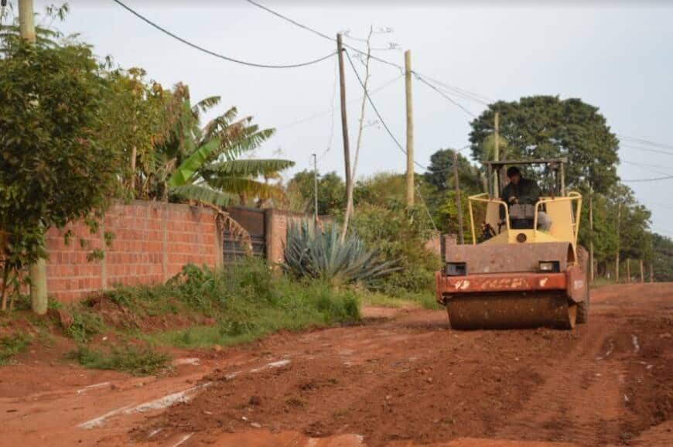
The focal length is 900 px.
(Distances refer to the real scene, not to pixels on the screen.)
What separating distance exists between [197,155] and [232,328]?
7.55 metres

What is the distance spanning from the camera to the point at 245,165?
22797 millimetres

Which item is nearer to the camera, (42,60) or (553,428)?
(553,428)

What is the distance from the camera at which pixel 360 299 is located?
68.9 feet

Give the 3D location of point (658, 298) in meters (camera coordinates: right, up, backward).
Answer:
(9.84, -2.28, -27.64)

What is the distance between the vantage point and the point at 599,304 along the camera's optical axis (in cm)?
2514

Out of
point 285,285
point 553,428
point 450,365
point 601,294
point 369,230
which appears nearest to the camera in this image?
point 553,428

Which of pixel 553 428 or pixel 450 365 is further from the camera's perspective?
pixel 450 365

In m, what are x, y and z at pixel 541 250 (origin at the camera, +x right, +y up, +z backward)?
(3.25, -0.43, -14.31)

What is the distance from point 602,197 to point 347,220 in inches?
1606

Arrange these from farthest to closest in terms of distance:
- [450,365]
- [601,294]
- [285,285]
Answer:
[601,294] → [285,285] → [450,365]

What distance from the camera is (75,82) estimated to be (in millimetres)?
12539

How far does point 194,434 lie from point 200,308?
9734mm

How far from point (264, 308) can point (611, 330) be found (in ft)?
22.4

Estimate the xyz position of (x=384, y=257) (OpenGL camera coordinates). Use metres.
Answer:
(1.39, -0.97, -25.95)

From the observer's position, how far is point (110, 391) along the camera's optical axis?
10.1m

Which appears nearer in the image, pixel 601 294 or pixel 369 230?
pixel 369 230

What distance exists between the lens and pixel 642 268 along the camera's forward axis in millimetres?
75562

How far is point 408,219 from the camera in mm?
27500

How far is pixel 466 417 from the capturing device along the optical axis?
769 cm

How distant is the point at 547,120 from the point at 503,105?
12.0 feet

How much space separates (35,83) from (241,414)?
649 cm

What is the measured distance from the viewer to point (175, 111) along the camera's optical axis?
2120cm
